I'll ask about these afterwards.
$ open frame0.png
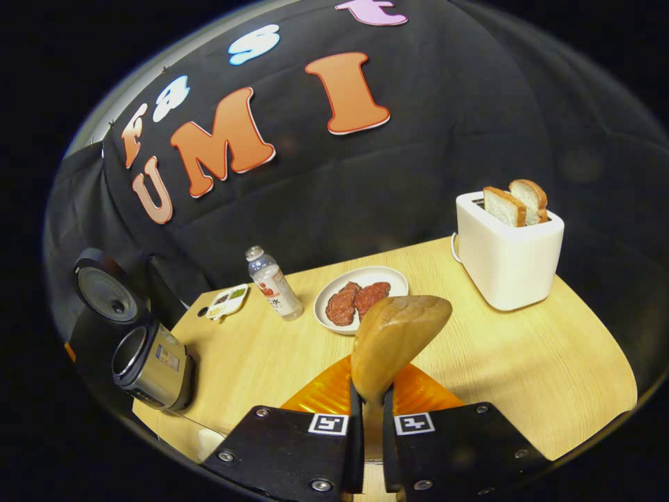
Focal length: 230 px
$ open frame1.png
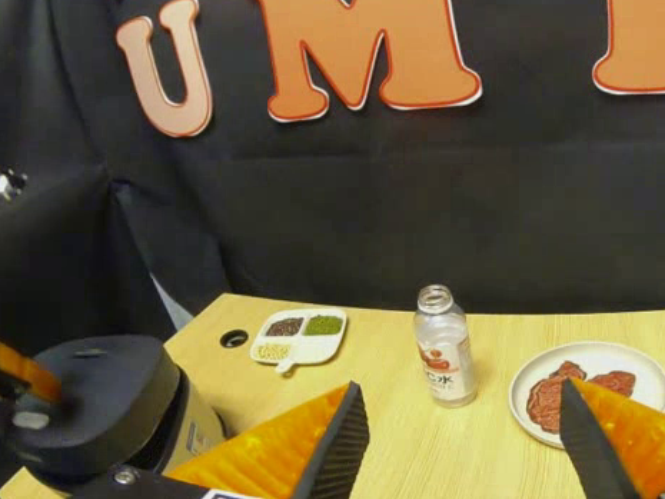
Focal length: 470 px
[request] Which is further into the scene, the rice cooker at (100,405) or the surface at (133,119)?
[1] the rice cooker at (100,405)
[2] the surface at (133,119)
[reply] 2
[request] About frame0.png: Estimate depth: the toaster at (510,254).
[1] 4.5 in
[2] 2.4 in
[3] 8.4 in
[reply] 3
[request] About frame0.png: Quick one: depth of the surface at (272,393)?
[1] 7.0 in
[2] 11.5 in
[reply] 2
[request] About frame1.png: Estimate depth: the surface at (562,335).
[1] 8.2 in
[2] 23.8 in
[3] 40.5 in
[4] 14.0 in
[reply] 2
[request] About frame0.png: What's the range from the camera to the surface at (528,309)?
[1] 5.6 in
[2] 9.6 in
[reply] 2
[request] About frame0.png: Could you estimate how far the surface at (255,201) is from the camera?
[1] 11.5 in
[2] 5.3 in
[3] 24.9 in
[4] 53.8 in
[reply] 3
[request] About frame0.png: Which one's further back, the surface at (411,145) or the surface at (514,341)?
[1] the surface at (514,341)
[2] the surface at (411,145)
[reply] 2
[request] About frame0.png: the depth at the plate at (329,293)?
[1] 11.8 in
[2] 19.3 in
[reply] 2
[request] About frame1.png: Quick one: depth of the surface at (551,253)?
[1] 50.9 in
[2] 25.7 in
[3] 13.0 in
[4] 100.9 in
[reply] 2
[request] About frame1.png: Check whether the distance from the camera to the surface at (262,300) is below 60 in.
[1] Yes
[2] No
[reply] 1
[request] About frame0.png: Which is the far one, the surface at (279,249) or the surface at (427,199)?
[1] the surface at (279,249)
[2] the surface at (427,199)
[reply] 1
